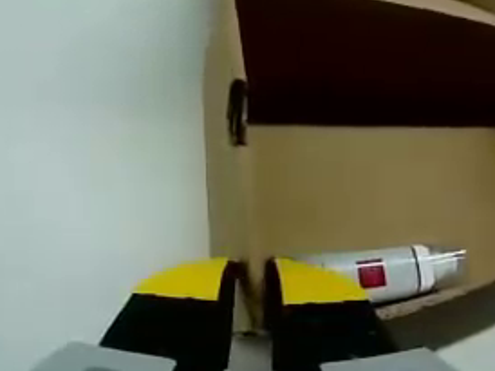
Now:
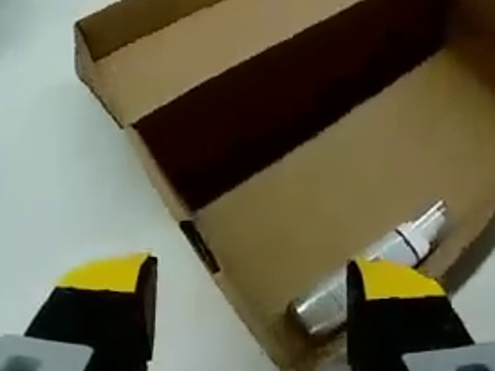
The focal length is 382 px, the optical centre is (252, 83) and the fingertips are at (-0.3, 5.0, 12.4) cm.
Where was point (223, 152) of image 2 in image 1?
[290, 81]
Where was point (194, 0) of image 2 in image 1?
out of view
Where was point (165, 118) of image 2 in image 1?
out of view
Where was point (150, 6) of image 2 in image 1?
out of view
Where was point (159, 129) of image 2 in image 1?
[254, 7]
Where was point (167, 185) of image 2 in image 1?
[238, 44]
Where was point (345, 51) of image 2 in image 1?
[441, 63]
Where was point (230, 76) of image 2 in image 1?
[342, 3]
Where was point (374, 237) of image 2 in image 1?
[390, 243]
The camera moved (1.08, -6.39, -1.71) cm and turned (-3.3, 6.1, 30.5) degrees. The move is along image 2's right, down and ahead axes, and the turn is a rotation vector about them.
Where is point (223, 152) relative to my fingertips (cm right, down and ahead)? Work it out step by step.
In image 1: (290, 81)
Lens distortion: small
With the camera's turn undone = (290, 81) rotated by (3.3, -6.1, -30.5) degrees = (239, 52)
Disparity in y = 52 - 152 = -100 px
Pixels from centre = 52 - 83 = -31 px
Depth = (focal length · move down - pixels from centre · move ahead) / disparity = (382 · (-6.39) - (-31) · (-1.71)) / (-100) = (-2440.98 - 53.01) / (-100) = -2493.99 / (-100) = 24.9 cm
Right of the camera ≈ -2.0 cm
Down from the camera ≈ 4.6 cm
From the fingertips = (right, down, depth) - fingertips = (-2.0, 4.6, 24.9) - (-0.3, 5.0, 12.4) = (-1.7, -0.4, 12.5) cm
Would closing now pinch that exact spot? no
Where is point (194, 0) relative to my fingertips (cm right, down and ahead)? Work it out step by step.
In image 1: out of view, so can't triangulate
Estimated depth ≈ 34.9 cm
Right of the camera ≈ -5.5 cm
Down from the camera ≈ -7.7 cm
From the fingertips = (right, down, depth) - fingertips = (-5.5, -7.7, 34.9) - (-0.3, 5.0, 12.4) = (-5.2, -12.7, 22.5) cm
Would closing now pinch that exact spot? no
